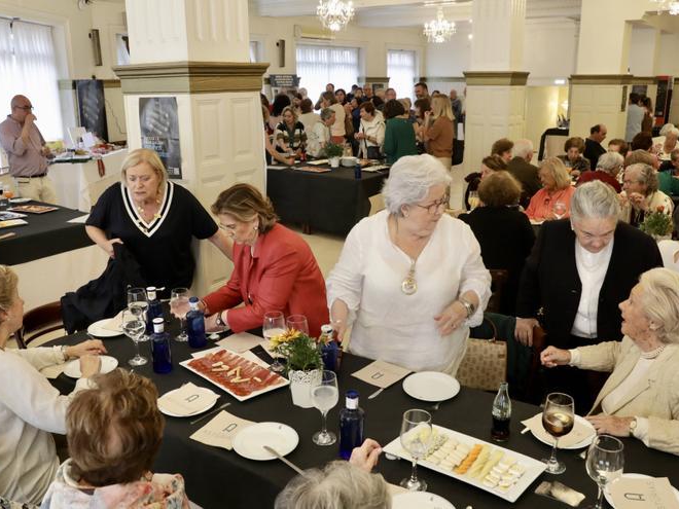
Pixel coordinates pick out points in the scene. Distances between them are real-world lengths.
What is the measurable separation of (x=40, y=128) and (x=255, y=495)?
10.2 m

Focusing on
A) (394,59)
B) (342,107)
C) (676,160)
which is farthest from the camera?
(394,59)

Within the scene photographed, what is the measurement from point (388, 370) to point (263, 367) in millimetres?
485

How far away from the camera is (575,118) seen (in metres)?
11.5

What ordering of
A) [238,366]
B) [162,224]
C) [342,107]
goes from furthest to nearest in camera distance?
[342,107], [162,224], [238,366]

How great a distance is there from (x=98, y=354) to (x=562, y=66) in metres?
16.4

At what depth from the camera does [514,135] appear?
8.72 m

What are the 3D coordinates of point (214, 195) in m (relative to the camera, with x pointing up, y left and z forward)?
(0.49, 1.05, 5.04)

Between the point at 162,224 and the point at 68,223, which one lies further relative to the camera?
the point at 68,223

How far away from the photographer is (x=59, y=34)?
10236 mm

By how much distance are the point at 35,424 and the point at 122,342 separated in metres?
0.64

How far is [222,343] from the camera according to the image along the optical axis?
2609 millimetres

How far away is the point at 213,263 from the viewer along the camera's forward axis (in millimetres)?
5195

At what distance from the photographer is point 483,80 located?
8.71 metres

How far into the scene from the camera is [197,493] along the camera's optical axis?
1939mm

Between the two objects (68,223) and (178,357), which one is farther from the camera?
(68,223)

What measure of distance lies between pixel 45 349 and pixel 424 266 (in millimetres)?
1594

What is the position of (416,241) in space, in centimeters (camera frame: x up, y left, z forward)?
(6, -33, 255)

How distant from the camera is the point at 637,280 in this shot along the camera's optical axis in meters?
2.61

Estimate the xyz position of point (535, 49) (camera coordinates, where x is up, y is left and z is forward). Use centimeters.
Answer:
(567, -543, 1659)

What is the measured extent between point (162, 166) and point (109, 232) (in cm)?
51

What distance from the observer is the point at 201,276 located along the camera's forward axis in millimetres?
4585

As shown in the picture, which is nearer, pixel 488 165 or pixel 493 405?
pixel 493 405
